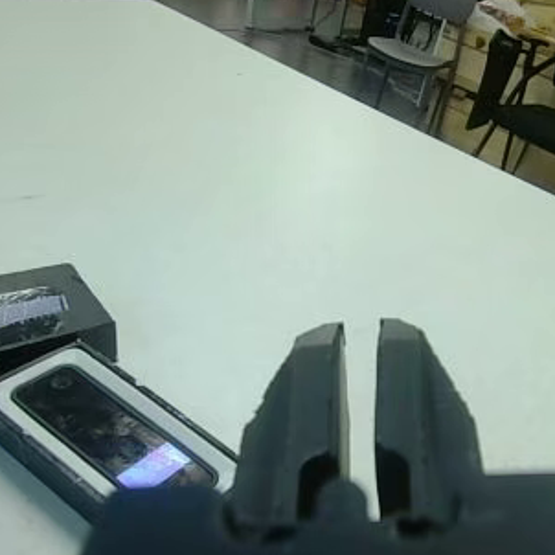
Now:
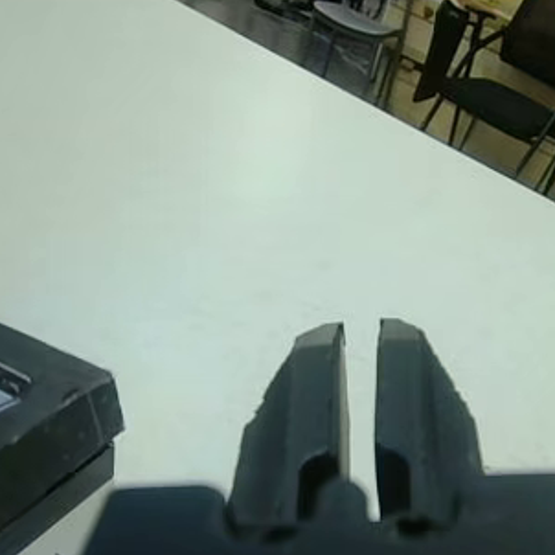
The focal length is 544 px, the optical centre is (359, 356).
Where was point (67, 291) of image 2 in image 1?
[193, 331]
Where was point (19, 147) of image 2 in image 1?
[138, 198]
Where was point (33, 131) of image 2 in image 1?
[148, 182]
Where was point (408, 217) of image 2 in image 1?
[489, 253]
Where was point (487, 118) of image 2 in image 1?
[541, 143]
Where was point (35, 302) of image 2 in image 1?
[168, 342]
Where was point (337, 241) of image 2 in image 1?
[425, 278]
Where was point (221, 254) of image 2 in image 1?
[321, 294]
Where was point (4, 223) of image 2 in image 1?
[134, 269]
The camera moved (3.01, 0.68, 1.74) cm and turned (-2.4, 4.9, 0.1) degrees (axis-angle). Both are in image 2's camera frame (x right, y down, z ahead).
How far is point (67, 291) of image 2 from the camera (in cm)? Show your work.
Match in image 1: (193, 331)
Lens distortion: small
Corrected for the turn = (193, 331) rotated by (2.4, -4.9, -0.1) degrees = (140, 307)
Shift in x = 140 - 67 = 73 px
Pixels from centre = 140 - 359 = -219 px
Depth = (focal length * move right - pixels from centre * move ahead) / shift = (544 * 3.01 - (-219) * 1.74) / 73 = (1637.44 - (-381.06)) / 73 = 2018.5 / 73 = 27.7 cm
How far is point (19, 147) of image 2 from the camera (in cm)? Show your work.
Match in image 1: (138, 198)
Lens distortion: small
Corrected for the turn = (138, 198) rotated by (2.4, -4.9, -0.1) degrees = (78, 166)
Shift in x = 78 - 19 = 59 px
Pixels from centre = 78 - 359 = -281 px
Depth = (focal length * move right - pixels from centre * move ahead) / shift = (544 * 3.01 - (-281) * 1.74) / 59 = (1637.44 - (-488.94)) / 59 = 2126.38 / 59 = 36.0 cm
